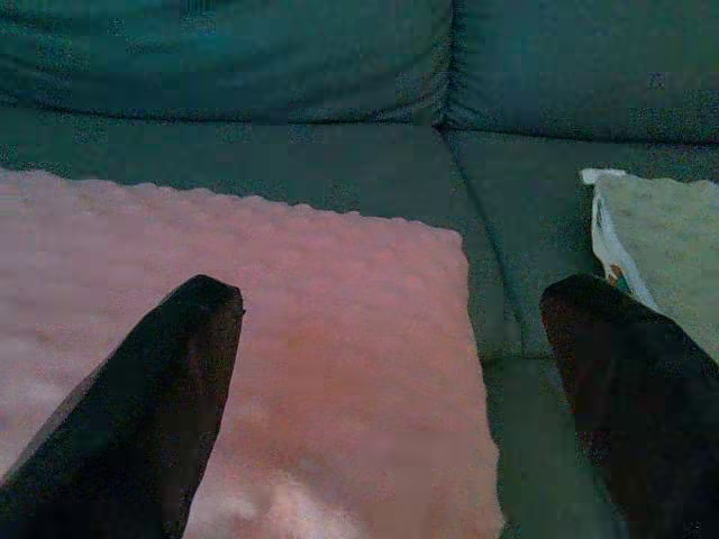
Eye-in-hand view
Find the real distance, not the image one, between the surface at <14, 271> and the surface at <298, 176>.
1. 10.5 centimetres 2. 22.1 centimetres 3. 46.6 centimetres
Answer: 2
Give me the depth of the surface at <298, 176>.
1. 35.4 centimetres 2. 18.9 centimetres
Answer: 1
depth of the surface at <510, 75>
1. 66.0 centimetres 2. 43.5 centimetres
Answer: 2
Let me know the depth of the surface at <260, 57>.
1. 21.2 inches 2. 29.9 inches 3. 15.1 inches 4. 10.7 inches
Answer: 3
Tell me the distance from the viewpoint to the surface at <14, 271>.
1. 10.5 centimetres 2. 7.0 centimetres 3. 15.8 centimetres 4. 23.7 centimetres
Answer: 3
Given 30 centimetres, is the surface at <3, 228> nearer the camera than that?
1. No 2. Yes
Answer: 2
